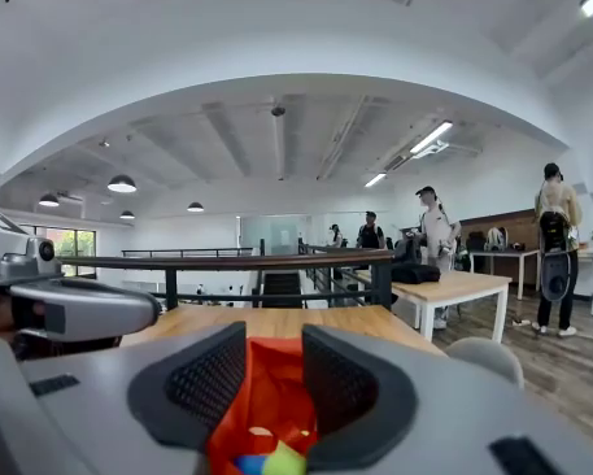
Distance of the surface at (162, 201) from the lens? Give it in metres. Digits only.
5.11
How far away does the surface at (288, 105) sit from the point where this was shot? Give it in metres. Digits only.
3.09
Please tell me the depth of the surface at (356, 127) as seen from the camera. Give it in metres. Digits only.
3.67
